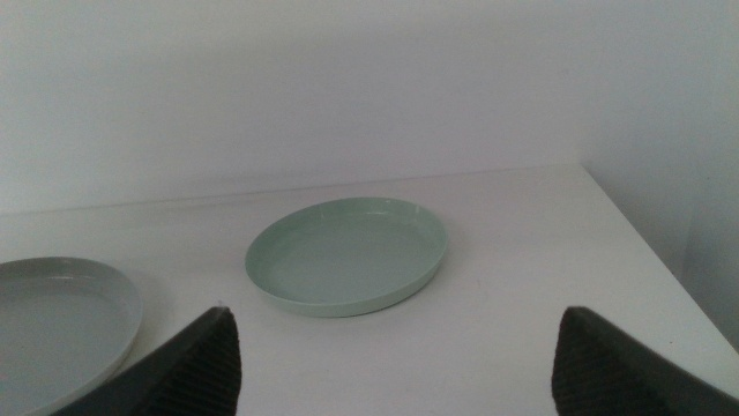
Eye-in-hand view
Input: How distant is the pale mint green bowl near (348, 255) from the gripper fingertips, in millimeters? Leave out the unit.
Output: 367
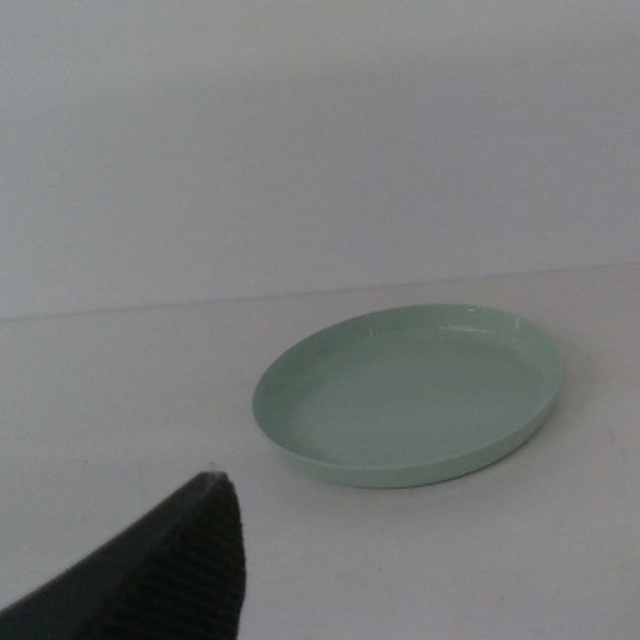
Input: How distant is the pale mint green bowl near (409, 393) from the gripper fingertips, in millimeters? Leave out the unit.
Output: 369
